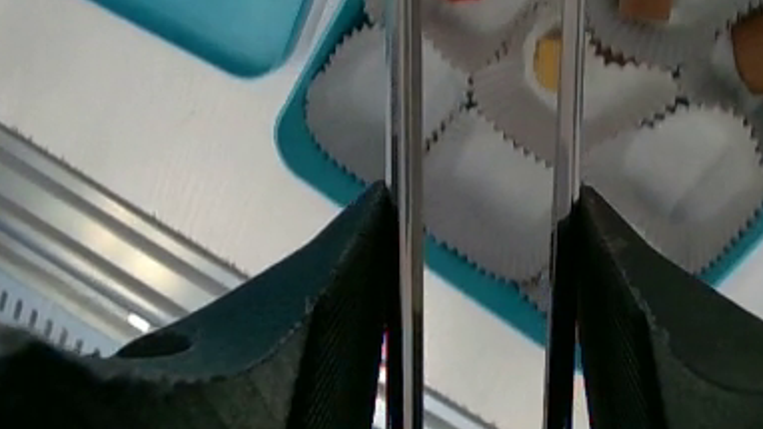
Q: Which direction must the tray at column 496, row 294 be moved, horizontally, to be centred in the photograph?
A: left
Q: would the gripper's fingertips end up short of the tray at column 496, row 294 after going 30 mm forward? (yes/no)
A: yes
